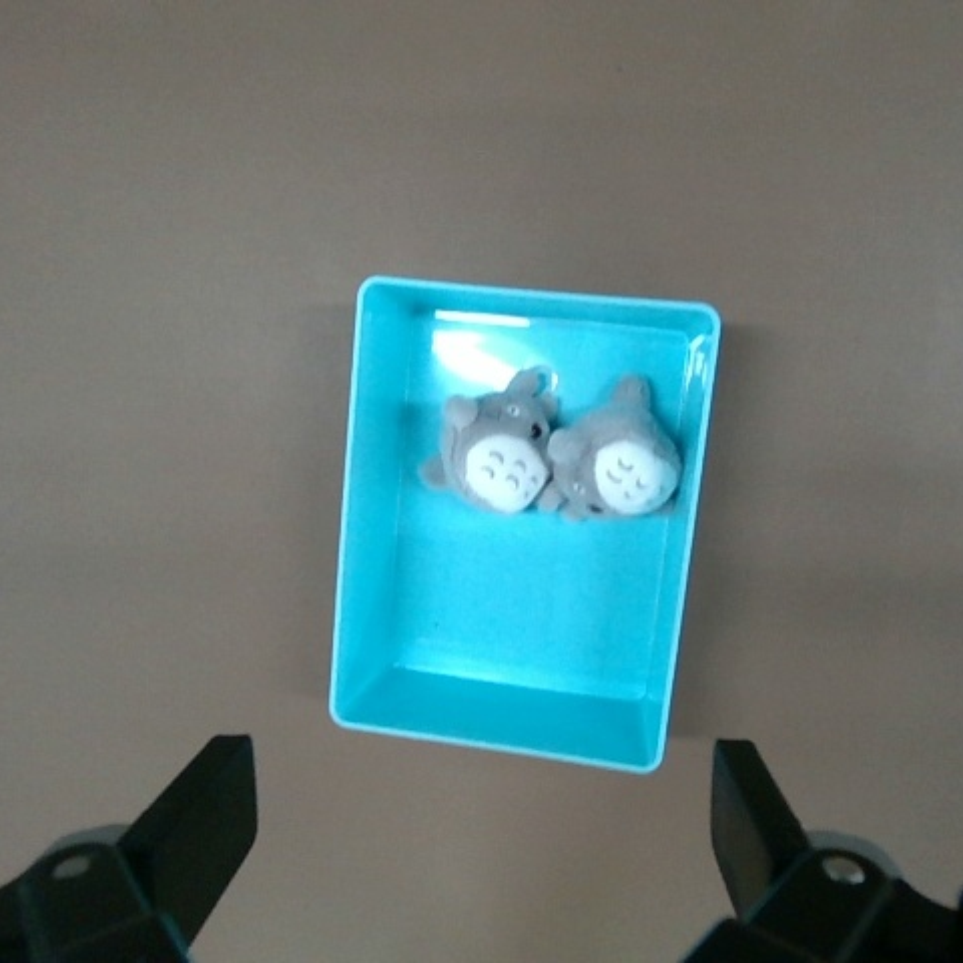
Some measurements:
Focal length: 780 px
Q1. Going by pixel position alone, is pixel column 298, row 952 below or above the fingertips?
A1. below

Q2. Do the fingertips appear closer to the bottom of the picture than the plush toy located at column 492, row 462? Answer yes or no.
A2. yes

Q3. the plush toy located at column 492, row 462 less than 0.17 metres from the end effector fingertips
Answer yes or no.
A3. no

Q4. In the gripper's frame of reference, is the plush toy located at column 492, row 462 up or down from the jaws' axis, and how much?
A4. up: 0.047 metres

